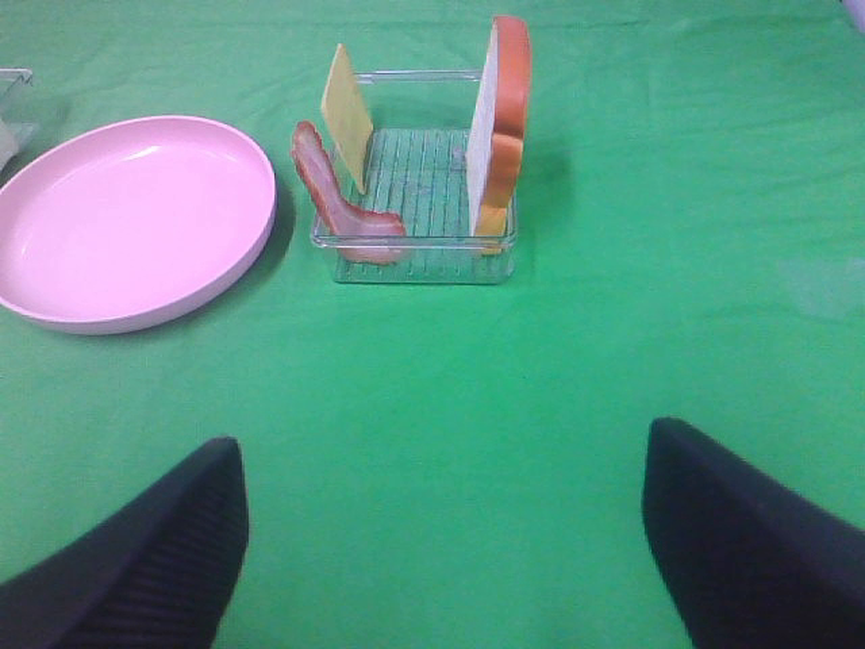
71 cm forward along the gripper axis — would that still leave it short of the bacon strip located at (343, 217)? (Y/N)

N

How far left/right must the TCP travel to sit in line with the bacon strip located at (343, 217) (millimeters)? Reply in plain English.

Compared with the fingertips, the bacon strip located at (343, 217) sits off to the side by 58 mm to the left.

